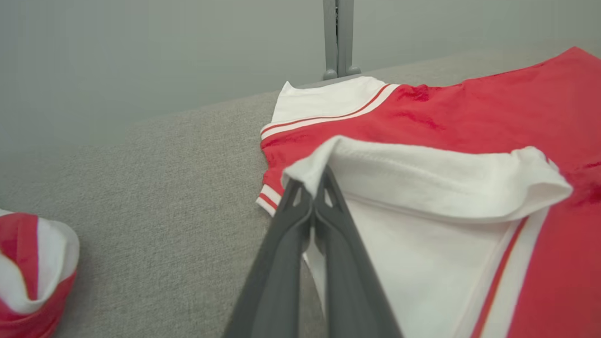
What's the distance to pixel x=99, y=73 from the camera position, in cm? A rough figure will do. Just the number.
58

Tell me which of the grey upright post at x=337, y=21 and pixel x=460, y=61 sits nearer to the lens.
pixel x=460, y=61

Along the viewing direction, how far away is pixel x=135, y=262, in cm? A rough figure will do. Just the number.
17

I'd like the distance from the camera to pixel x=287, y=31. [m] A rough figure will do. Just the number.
0.63

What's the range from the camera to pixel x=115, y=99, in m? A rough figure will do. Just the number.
0.62

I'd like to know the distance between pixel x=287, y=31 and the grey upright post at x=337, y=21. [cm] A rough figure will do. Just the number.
13

